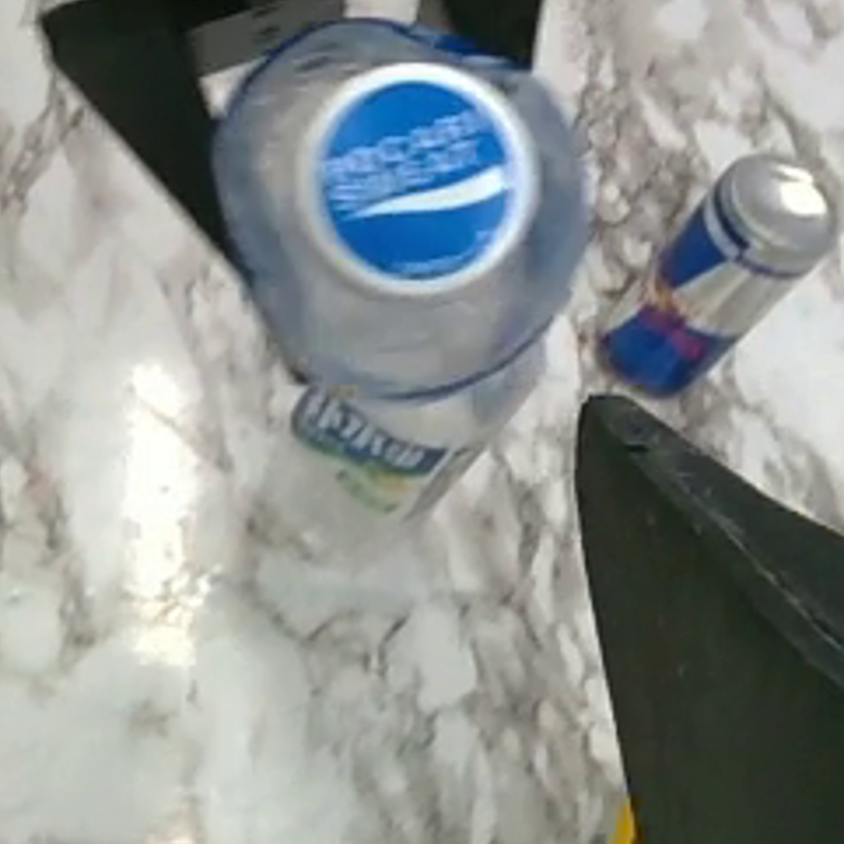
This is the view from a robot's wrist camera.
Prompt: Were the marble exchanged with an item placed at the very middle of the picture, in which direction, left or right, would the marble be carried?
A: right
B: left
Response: A

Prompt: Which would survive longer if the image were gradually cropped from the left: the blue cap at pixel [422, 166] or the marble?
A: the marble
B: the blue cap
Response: B

